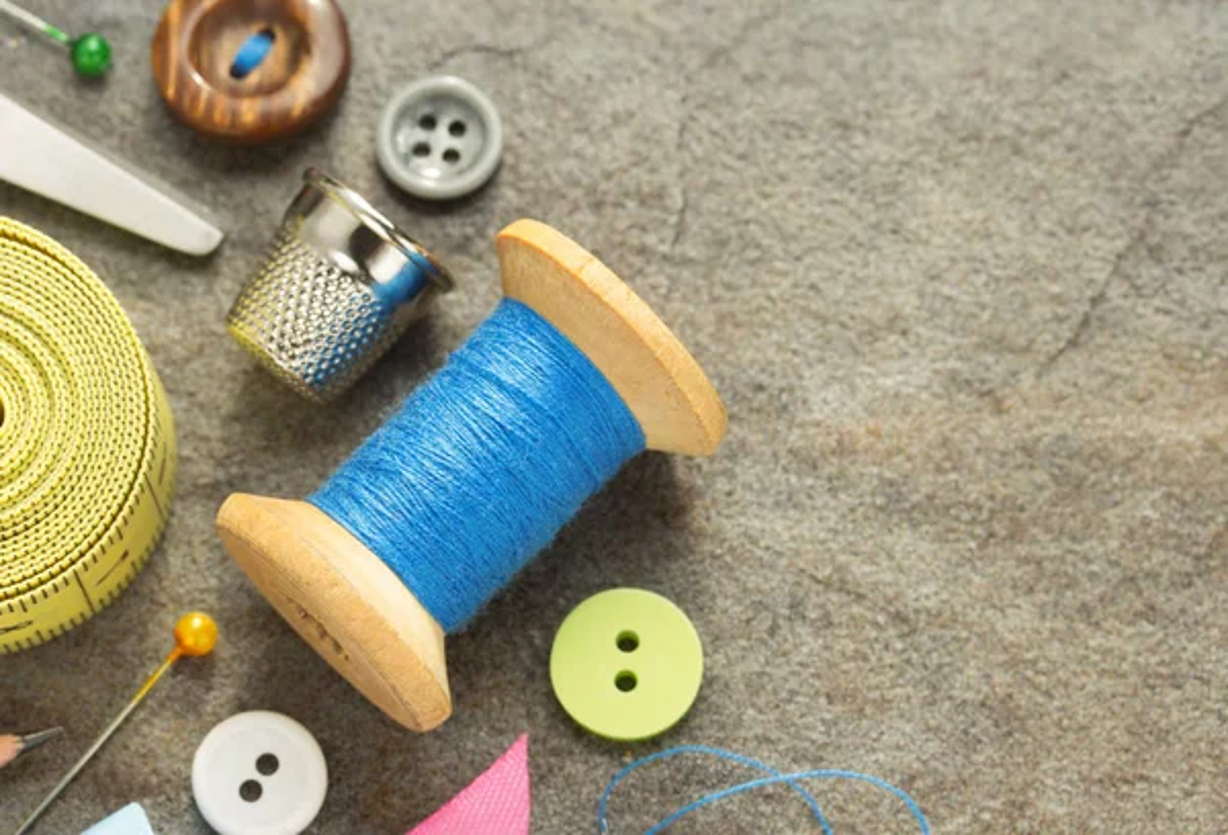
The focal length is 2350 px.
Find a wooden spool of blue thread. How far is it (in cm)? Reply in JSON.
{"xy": [365, 582], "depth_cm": 24.7}
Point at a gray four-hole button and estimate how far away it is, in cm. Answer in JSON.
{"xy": [441, 138], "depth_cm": 28.6}
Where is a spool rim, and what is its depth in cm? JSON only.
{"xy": [615, 336], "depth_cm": 25.1}
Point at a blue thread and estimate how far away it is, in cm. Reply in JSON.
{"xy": [484, 463], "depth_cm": 25.6}
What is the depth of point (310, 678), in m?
0.272
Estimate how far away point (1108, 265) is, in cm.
28.6
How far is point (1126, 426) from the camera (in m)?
0.280
